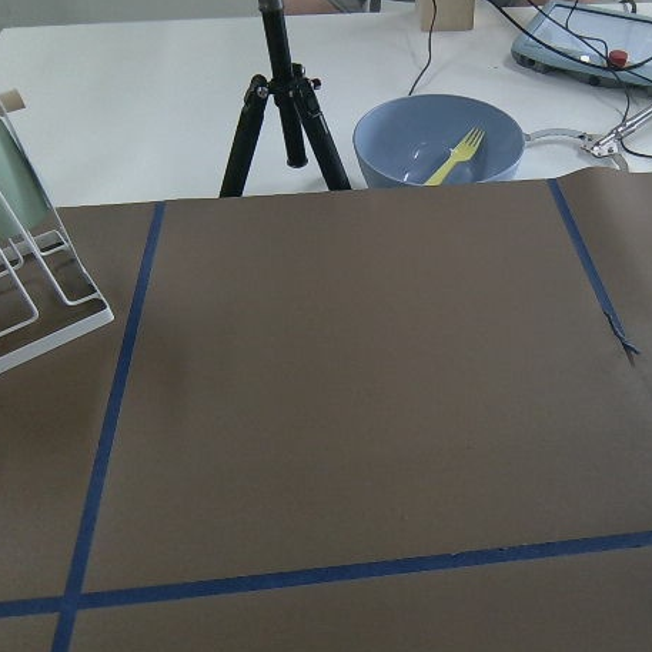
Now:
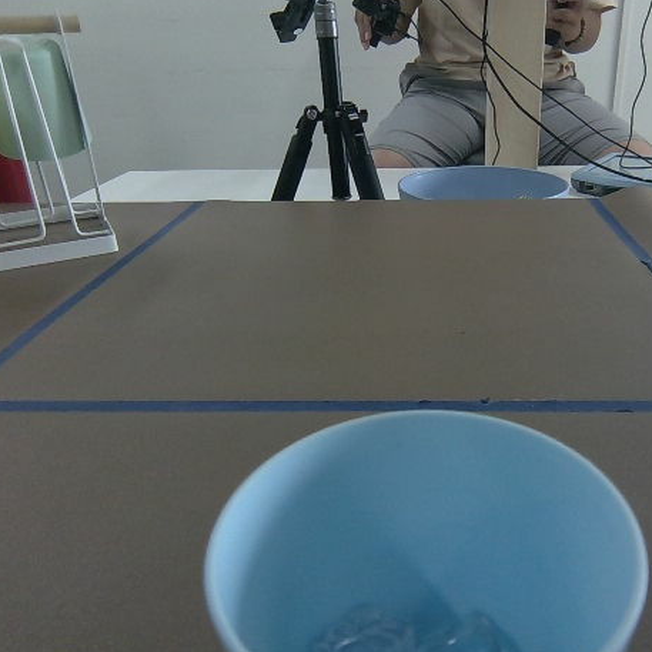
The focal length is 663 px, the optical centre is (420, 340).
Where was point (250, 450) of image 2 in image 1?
[340, 631]
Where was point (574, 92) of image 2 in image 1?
out of view
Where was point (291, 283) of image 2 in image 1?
[302, 369]
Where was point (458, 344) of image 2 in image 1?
[468, 465]
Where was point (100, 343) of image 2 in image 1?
[164, 490]
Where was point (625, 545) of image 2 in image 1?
out of view
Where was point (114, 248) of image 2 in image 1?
[111, 318]
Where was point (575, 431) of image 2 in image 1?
[570, 580]
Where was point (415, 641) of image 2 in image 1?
out of view
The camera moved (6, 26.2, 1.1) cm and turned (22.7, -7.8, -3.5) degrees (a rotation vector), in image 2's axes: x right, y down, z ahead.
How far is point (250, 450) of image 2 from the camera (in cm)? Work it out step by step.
Match in image 1: (340, 631)
Lens distortion: small
With the camera's turn undone = (340, 631) rotated by (-22.7, 7.8, 3.5) degrees = (388, 1025)
Shift in y = 1025 − 450 = 575 px
Pixels from centre = 1025 − 340 = 685 px
Depth = (focal length × move down − pixels from centre × move ahead) ÷ shift = (663 × 26.2 − 685 × 1.1) ÷ 575 = (17370.6 − 753.5) ÷ 575 = 16617.1 ÷ 575 = 28.9 cm
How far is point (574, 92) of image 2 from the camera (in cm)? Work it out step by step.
Match in image 1: out of view, so can't triangulate
Depth by eye ≈ 155.8 cm
